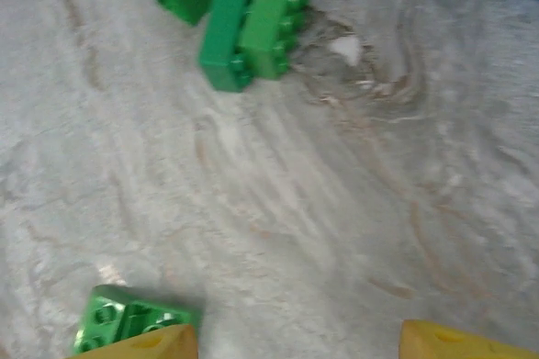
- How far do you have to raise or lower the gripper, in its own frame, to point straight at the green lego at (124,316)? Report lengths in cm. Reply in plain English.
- The TCP, moving up or down in gripper coordinates to center on the green lego at (124,316), needs to go 5.6 cm down.
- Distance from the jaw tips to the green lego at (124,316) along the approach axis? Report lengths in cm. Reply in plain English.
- Counting only the direction the gripper points, the green lego at (124,316) is ahead of the jaw tips by 7.0 cm.
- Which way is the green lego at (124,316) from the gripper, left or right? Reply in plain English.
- To grasp the green lego at (124,316), the jaws have to slide left.
